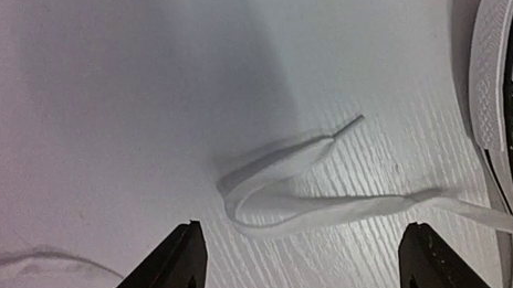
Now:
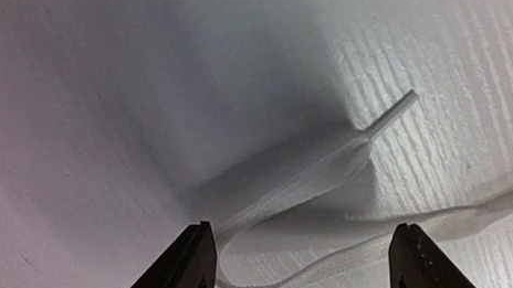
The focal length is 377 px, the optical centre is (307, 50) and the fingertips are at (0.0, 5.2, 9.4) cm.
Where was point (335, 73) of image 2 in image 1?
[308, 99]
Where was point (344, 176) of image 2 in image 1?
[317, 162]
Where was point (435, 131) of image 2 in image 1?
[375, 140]
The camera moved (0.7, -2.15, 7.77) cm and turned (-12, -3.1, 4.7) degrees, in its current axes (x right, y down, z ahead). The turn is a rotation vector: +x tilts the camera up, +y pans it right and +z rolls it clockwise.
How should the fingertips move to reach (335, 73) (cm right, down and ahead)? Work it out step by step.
Match in image 1: (308, 99)
Lens distortion: small
Without the rotation = (308, 99) rotated by (12, 3.1, -4.7) degrees = (329, 19)
Parallax in y = 19 − 73 = -54 px
Pixels from centre = 19 − 50 = -31 px
Depth = (focal length × move down − pixels from centre × move ahead) ÷ parallax = (377 × (-2.15) − (-31) × 7.77) ÷ (-54) = (-810.55 − (-240.87)) ÷ (-54) = -569.68 ÷ (-54) = 10.5 cm
Right of the camera = (x − centre x) × depth ÷ focal length = (335 − 307) × 10.5 ÷ 377 = 0.8 cm
Down from the camera = (y − centre y) × depth ÷ focal length = (73 − 50) × 10.5 ÷ 377 = 0.6 cm
Offset = (right, down, depth) − fingertips = (0.8, 0.6, 10.5) − (0.0, 5.2, 9.4) = (0.8, -4.6, 1.1) cm
Between the fingers? no
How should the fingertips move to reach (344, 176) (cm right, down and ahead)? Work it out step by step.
Match in image 1: (317, 162)
Lens distortion: small
Without the rotation = (317, 162) rotated by (12, 3.1, -4.7) degrees = (342, 78)
Parallax in y = 78 − 176 = -98 px
Pixels from centre = 78 − 50 = 28 px
Depth = (focal length × move down − pixels from centre × move ahead) ÷ parallax = (377 × (-2.15) − 28 × 7.77) ÷ (-98) = (-810.55 − 217.56) ÷ (-98) = -1028.11 ÷ (-98) = 10.5 cm
Right of the camera = (x − centre x) × depth ÷ focal length = (344 − 307) × 10.5 ÷ 377 = 1.0 cm
Down from the camera = (y − centre y) × depth ÷ focal length = (176 − 50) × 10.5 ÷ 377 = 3.5 cm
Offset = (right, down, depth) − fingertips = (1.0, 3.5, 10.5) − (0.0, 5.2, 9.4) = (1.0, -1.7, 1.1) cm
Between the fingers? no
